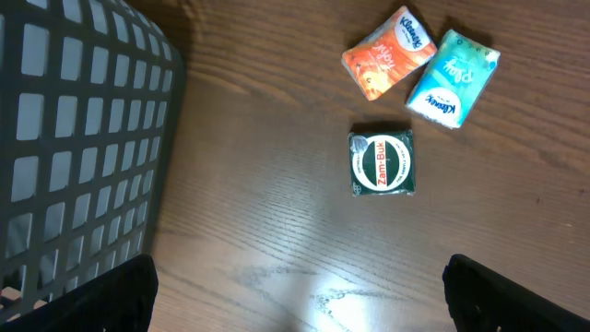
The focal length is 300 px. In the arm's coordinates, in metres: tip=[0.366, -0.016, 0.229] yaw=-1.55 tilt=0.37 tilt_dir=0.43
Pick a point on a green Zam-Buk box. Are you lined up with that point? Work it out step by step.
Green Zam-Buk box: at (382, 151)
Spot straight below the gripper: (329, 171)
Gap right in the picture: about 0.052 m
Gap up in the picture: about 0.025 m
Picture right, in the arm's axes = (cos(yaw), sin(yaw)) = (cos(-1.55), sin(-1.55)) = (0.021, -1.000)
Picture up, in the arm's axes = (-sin(yaw), cos(yaw)) = (1.000, 0.021)
Move = gap right * picture right + gap up * picture up = 0.052 * (0.021, -1.000) + 0.025 * (1.000, 0.021) = (0.026, -0.051) m
New position = tip + move = (0.366, -0.016) + (0.026, -0.051) = (0.392, -0.067) m
Length of the move = sqrt(0.026^2 + (-0.051)^2) = 0.057 m
Lined up (within 0.02 m)? 0.057 >= 0.02, so no
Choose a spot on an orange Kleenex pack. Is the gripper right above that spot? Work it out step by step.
Orange Kleenex pack: at (398, 47)
Spot straight below the gripper: (329, 171)
Gap right in the picture: about 0.061 m
Gap up in the picture: about 0.120 m
Picture right, in the arm's axes = (cos(yaw), sin(yaw)) = (cos(-1.55), sin(-1.55)) = (0.021, -1.000)
Picture up, in the arm's axes = (-sin(yaw), cos(yaw)) = (1.000, 0.021)
Move = gap right * picture right + gap up * picture up = 0.061 * (0.021, -1.000) + 0.120 * (1.000, 0.021) = (0.121, -0.058) m
New position = tip + move = (0.366, -0.016) + (0.121, -0.058) = (0.487, -0.074) m
Length of the move = sqrt(0.121^2 + (-0.058)^2) = 0.134 m
Lined up (within 0.02 m)? 0.134 >= 0.02, so no
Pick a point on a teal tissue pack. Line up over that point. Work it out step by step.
Teal tissue pack: at (464, 64)
Spot straight below the gripper: (329, 171)
Gap right in the picture: about 0.118 m
Gap up in the picture: about 0.106 m
Picture right, in the arm's axes = (cos(yaw), sin(yaw)) = (cos(-1.55), sin(-1.55)) = (0.021, -1.000)
Picture up, in the arm's axes = (-sin(yaw), cos(yaw)) = (1.000, 0.021)
Move = gap right * picture right + gap up * picture up = 0.118 * (0.021, -1.000) + 0.106 * (1.000, 0.021) = (0.108, -0.116) m
New position = tip + move = (0.366, -0.016) + (0.108, -0.116) = (0.474, -0.132) m
Length of the move = sqrt(0.108^2 + (-0.116)^2) = 0.158 m
Lined up before the move (within 0.02 m)? 0.158 >= 0.02, so no
